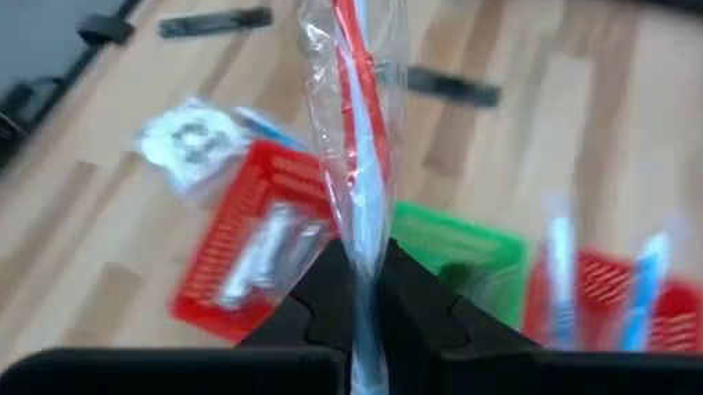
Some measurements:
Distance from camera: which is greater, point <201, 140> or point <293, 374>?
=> point <201, 140>
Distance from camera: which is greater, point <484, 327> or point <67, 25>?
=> point <67, 25>
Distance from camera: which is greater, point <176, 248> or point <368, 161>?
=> point <176, 248>
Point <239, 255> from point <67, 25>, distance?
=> about 1606 mm
